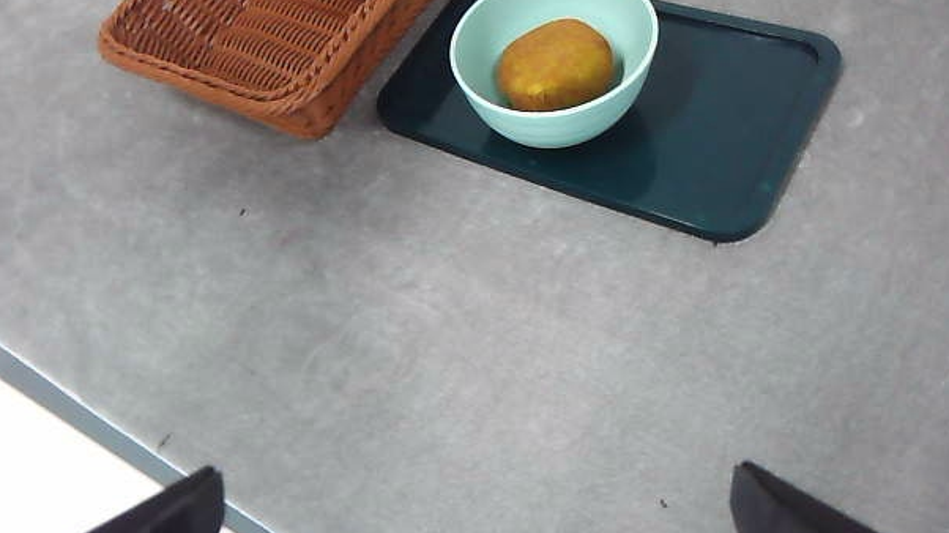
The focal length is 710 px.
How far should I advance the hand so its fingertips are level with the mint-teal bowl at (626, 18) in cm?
35.8 cm
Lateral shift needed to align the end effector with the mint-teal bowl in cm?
right: 8.9 cm
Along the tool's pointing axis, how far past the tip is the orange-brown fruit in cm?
34.4 cm
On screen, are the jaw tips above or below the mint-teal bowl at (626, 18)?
below
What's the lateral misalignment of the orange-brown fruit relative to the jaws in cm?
right: 4.7 cm
